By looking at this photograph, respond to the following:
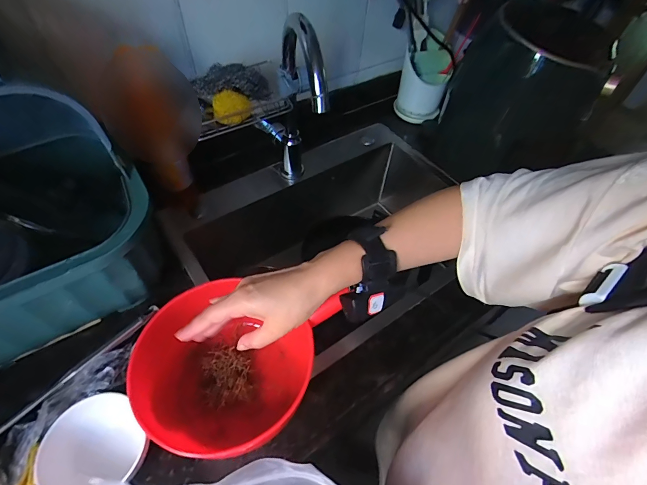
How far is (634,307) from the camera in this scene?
0.206 metres

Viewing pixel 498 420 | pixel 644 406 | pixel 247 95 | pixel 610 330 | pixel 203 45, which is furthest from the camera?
pixel 203 45

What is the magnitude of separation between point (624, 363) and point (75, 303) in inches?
20.78

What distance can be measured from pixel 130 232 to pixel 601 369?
17.98 inches

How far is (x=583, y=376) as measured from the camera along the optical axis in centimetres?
20.1

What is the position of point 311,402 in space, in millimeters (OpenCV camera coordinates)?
(-17, 221, 481)

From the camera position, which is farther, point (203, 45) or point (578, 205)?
point (203, 45)

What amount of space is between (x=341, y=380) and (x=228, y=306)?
258 millimetres

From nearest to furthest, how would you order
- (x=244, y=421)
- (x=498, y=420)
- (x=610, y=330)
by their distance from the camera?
1. (x=610, y=330)
2. (x=498, y=420)
3. (x=244, y=421)

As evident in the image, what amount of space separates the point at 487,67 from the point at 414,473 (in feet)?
2.243

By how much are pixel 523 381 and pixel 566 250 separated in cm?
10.7

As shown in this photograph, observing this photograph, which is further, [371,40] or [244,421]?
[371,40]

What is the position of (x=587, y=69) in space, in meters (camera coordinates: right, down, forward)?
(0.438, -0.286, 0.577)

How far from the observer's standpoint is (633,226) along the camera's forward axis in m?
0.224

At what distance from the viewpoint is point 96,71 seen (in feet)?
1.689

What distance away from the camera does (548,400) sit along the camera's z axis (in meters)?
0.214

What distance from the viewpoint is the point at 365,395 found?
50.2 centimetres

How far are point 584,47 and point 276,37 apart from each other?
663 mm

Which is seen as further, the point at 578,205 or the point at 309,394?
the point at 309,394

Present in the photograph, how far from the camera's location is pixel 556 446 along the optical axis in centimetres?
20.3

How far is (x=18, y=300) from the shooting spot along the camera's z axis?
0.381m

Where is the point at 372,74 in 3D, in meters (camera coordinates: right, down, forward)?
(0.134, -0.458, 0.948)

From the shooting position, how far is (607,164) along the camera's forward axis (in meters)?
0.273
